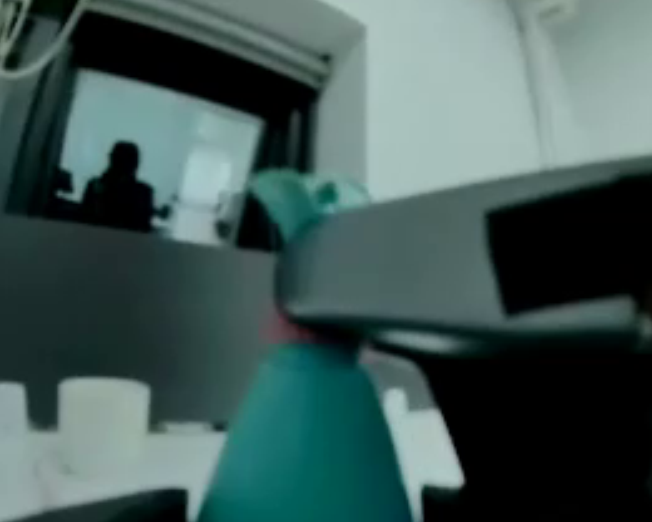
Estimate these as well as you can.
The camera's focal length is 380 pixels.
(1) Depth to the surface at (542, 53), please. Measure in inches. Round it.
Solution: 67
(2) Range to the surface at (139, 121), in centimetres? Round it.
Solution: 104
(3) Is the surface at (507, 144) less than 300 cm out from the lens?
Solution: yes
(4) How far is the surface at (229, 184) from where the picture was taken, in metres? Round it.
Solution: 1.18
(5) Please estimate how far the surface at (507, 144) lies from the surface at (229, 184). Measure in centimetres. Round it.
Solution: 108
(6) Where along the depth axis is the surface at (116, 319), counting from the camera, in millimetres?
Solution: 403
